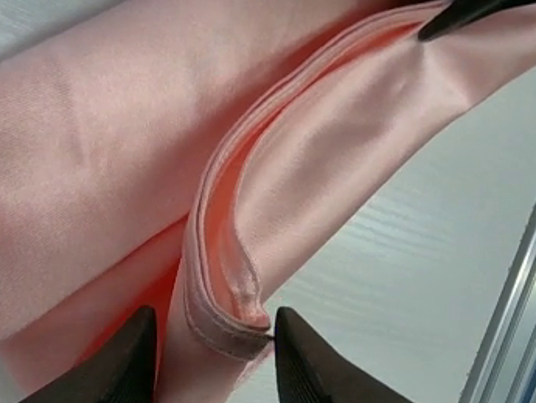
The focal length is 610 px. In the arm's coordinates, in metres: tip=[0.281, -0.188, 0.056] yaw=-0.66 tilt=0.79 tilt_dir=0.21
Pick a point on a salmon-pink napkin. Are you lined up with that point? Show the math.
Salmon-pink napkin: pixel (165, 156)
Going straight down, the gripper lands at: (213, 324)
Error right in the image ≈ 0.010 m (measured parallel to the ground, though from here the point appears left of the landing spot)
Error up in the image ≈ 0.034 m
Image right, in the arm's axes = (cos(yaw), sin(yaw)) = (cos(-0.66), sin(-0.66)) = (0.790, -0.613)
Image up, in the arm's axes = (-sin(yaw), cos(yaw)) = (0.613, 0.790)
Move = error right * image right + error up * image up = 0.010 * (0.790, -0.613) + 0.034 * (0.613, 0.790) = (0.029, 0.021) m
Goal = tip + move = (0.281, -0.188) + (0.029, 0.021) = (0.310, -0.167) m
Length of the move = sqrt(0.029^2 + 0.021^2) = 0.036 m
Lined up (within 0.02 m)? 0.036 >= 0.02, so no
